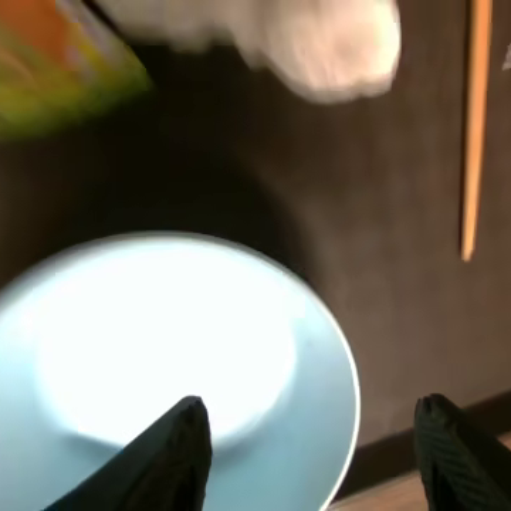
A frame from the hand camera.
<question>If the gripper moves 6in in the direction it points, is it still short of the dark brown serving tray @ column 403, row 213, or not? (yes/no)</question>
<answer>No.</answer>
<question>The dark brown serving tray sideways from the fingers: how far in inches? Reply in plain English.</question>
<answer>Around 1.6in right.</answer>
<question>how much sideways and how much vertical for the gripper to target the snack wrapper
Give it in inches. Reply in plain English.</question>
<answer>Move the gripper 3.6in left and 2.6in up.</answer>
<question>How far does the hand need to go straight ahead to be even with the light blue bowl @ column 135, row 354 in inches? Reply in plain English.</question>
<answer>2.8in forward.</answer>
<question>Question for the scene: gripper goes 2.6in ahead in its facing direction — is the snack wrapper still beyond it? (yes/no)</question>
<answer>Yes.</answer>
